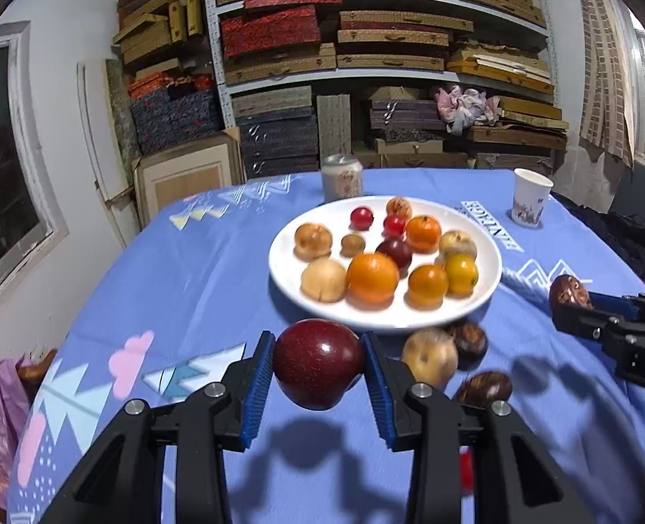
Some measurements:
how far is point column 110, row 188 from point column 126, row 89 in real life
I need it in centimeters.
Straight line: 62.1 centimeters.
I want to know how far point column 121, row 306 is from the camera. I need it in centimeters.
Roughly 28.6 centimeters.
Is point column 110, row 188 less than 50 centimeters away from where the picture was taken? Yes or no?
no
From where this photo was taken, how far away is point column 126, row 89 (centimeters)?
Looks like 102.4 centimeters.
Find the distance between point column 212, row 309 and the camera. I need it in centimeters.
27.6 centimeters.
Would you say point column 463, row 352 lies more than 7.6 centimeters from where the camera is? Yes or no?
yes
